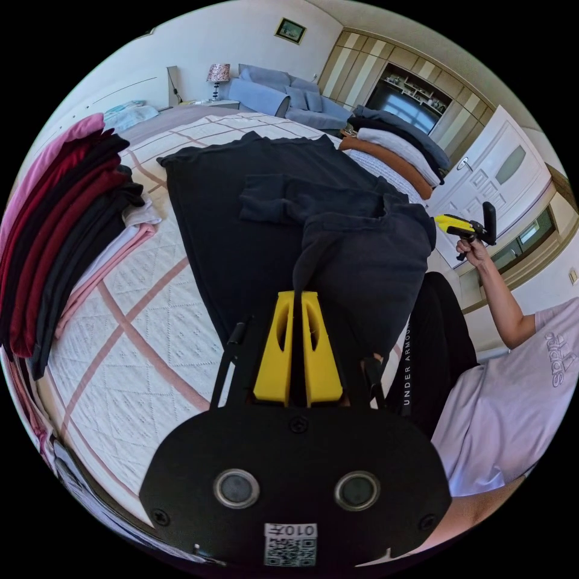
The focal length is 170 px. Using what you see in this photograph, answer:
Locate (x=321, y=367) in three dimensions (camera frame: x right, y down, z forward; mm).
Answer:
(13, 32, 72)

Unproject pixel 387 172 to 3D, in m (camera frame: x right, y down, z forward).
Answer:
(0.313, -0.404, 0.417)

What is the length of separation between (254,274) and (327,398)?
0.496 feet

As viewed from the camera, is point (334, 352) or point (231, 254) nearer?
point (334, 352)

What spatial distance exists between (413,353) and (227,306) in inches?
16.09

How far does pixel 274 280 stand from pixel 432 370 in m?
0.394

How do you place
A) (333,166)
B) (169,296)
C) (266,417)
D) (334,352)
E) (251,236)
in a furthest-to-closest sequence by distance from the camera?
(333,166) → (251,236) → (169,296) → (334,352) → (266,417)

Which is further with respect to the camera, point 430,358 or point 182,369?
point 430,358

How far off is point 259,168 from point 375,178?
34.7 cm

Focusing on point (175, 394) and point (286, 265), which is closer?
point (175, 394)

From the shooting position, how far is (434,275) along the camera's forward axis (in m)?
0.434

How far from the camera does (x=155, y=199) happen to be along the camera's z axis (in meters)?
0.201

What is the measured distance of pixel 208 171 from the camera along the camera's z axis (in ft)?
0.818

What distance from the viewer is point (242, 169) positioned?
10.67 inches

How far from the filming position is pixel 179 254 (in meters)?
0.178

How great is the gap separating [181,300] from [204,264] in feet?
0.155

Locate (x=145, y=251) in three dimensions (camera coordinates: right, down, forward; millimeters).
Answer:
(-194, -59, 168)

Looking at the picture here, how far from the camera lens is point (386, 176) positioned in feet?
1.393

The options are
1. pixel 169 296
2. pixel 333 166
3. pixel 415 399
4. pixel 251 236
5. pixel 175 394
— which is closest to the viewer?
pixel 175 394

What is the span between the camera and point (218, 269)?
0.175 meters

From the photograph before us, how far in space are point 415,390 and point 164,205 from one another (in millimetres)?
597

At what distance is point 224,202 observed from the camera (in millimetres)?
220

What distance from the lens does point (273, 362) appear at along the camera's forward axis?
0.240 ft
